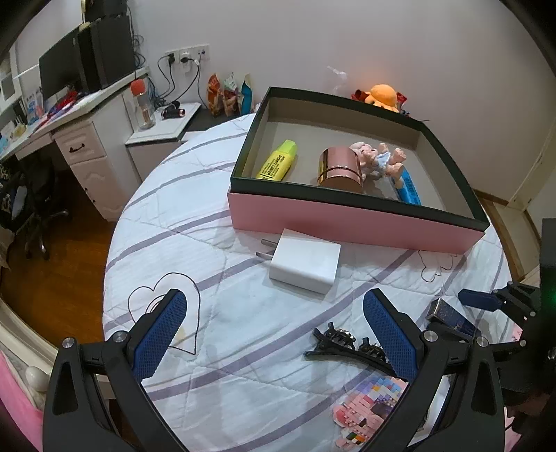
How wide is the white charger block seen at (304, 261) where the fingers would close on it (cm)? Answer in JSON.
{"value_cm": 4.9}
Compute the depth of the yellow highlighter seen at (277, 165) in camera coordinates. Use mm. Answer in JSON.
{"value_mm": 226}
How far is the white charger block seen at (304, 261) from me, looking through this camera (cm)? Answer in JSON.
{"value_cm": 15.9}
